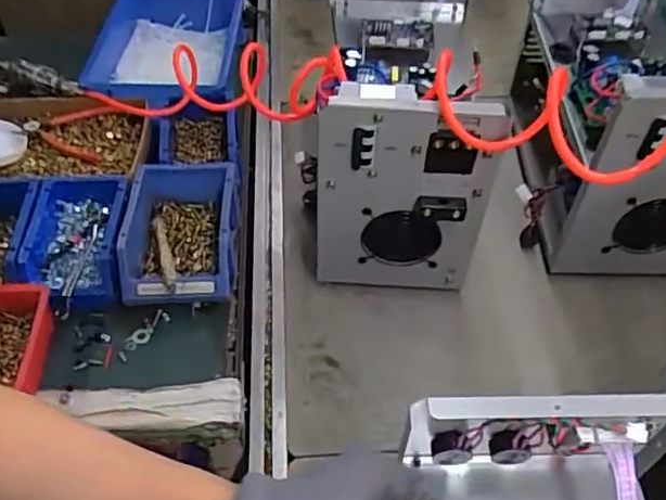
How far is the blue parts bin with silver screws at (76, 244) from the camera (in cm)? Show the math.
Endpoints: (68, 179), (68, 312)
Physical size: about 16.1 cm
Size in pixels = 312 - 179 = 133 px
Focal length: about 640 px
Depth = focal length * physical size / size in pixels = 640 * 16.1 / 133 = 77.5 cm
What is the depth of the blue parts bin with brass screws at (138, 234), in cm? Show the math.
Endpoints: (176, 165), (176, 301)
Physical size: about 16.7 cm
Size in pixels = 301 - 165 = 136 px
Depth = focal length * physical size / size in pixels = 640 * 16.7 / 136 = 78.6 cm
